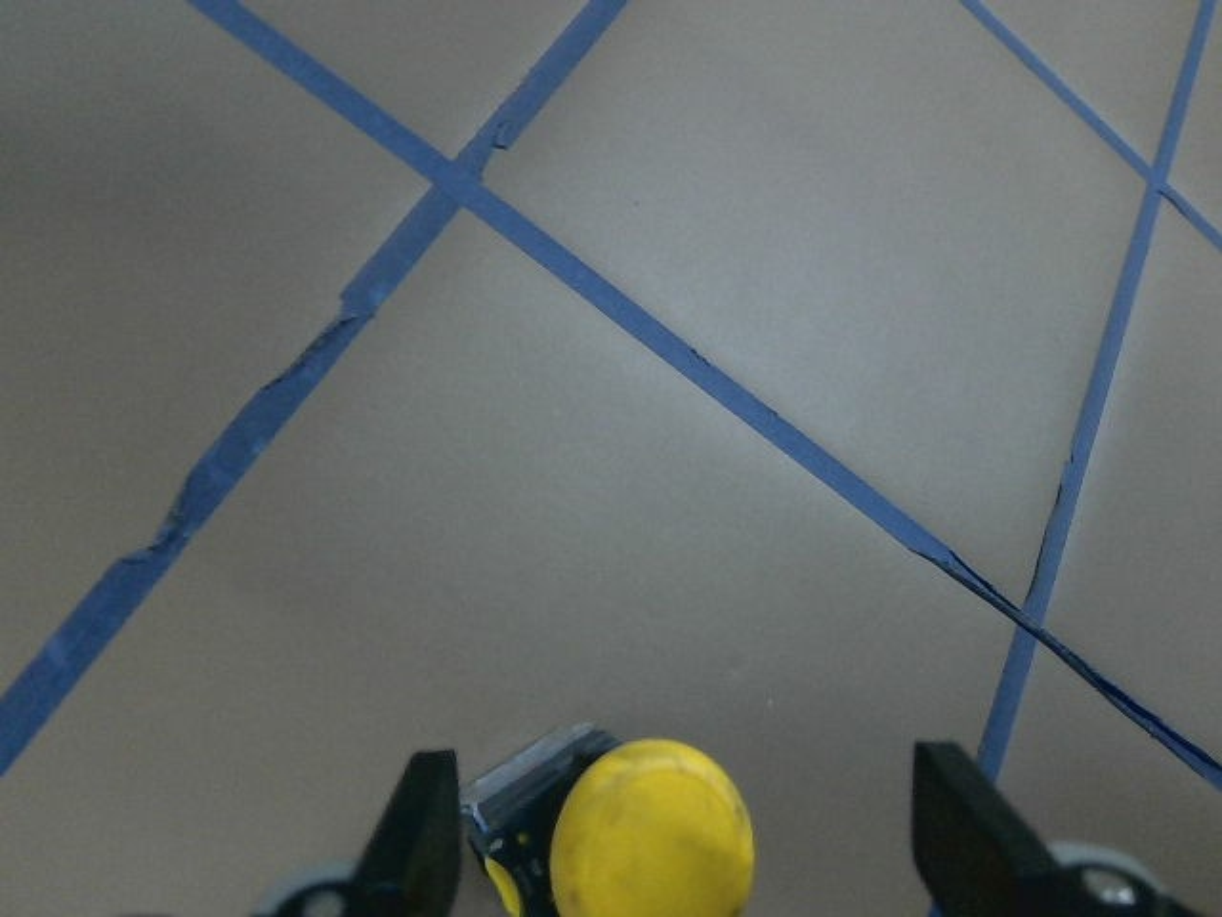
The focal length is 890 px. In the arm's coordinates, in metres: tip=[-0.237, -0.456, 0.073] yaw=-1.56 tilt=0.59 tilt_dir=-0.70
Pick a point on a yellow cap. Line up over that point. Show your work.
Yellow cap: at (652, 841)
Going straight down, the gripper lands at: (621, 777)
Gap right in the image: about 0.005 m
Gap up in the image: about -0.012 m
Image right, in the arm's axes = (cos(yaw), sin(yaw)) = (cos(-1.56), sin(-1.56)) = (0.011, -1.000)
Image up, in the arm's axes = (-sin(yaw), cos(yaw)) = (1.000, 0.011)
Move = gap right * image right + gap up * image up = 0.005 * (0.011, -1.000) + (-0.012) * (1.000, 0.011) = (-0.012, -0.005) m
Goal = tip + move = (-0.237, -0.456) + (-0.012, -0.005) = (-0.249, -0.461) m
Distance to move = sqrt((-0.012)^2 + (-0.005)^2) = 0.013 m
Lined up before moving (within 0.02 m)? 0.013 < 0.02, so yes
